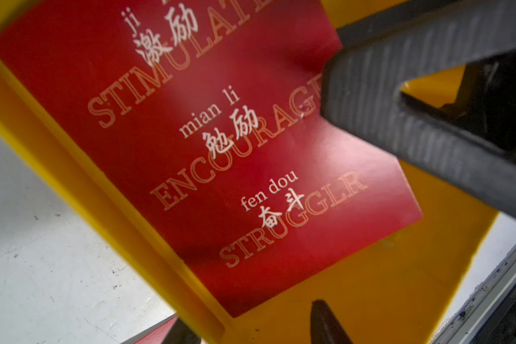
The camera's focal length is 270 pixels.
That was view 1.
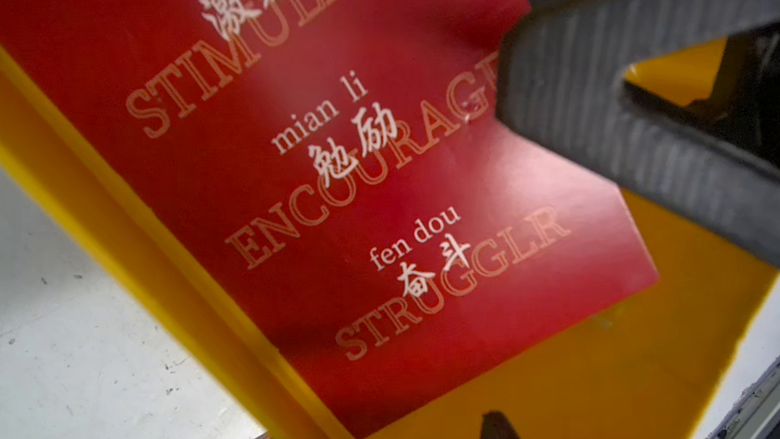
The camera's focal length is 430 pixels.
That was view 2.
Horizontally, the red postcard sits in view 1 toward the left.
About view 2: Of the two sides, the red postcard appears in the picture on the left.
